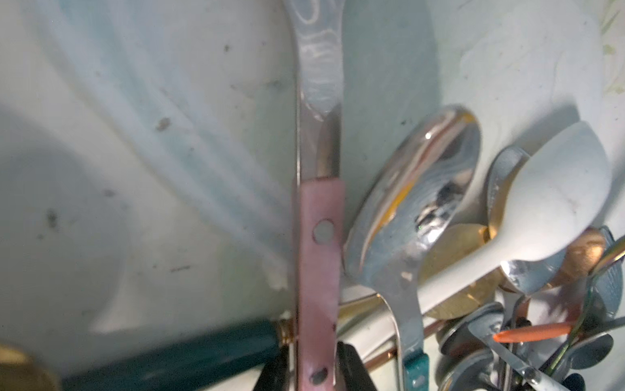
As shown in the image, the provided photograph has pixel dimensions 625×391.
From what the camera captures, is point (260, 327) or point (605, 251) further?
point (605, 251)

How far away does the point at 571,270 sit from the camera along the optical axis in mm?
138

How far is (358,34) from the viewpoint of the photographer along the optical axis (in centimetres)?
6.7

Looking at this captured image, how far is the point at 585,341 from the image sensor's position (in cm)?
16.0

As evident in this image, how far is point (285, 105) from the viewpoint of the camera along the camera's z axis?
2.57 inches

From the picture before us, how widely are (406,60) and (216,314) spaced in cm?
8.5

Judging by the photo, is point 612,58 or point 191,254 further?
point 612,58

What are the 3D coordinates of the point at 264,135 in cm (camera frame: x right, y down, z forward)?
(-1.2, -1.4, 6.6)

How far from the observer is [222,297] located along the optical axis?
77mm

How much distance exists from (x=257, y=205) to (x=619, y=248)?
19.4cm

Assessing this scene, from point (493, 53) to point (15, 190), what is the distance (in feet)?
0.42

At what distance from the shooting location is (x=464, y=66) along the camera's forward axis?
0.08 metres

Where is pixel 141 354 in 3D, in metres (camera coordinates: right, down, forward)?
(-0.045, 0.039, 0.073)

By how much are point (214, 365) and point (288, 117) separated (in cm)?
6.7

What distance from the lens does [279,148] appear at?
68 mm

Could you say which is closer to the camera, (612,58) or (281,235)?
(281,235)

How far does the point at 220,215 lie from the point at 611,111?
0.608 ft

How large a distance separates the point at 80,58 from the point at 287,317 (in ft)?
0.26

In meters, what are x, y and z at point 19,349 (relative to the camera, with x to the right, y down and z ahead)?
(-0.064, 0.031, 0.060)

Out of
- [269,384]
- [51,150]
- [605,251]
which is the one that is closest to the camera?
[51,150]

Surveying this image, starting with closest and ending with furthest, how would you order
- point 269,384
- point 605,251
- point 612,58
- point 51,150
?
point 51,150 → point 269,384 → point 612,58 → point 605,251

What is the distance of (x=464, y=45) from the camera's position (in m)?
0.08

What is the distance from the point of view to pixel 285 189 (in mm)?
73
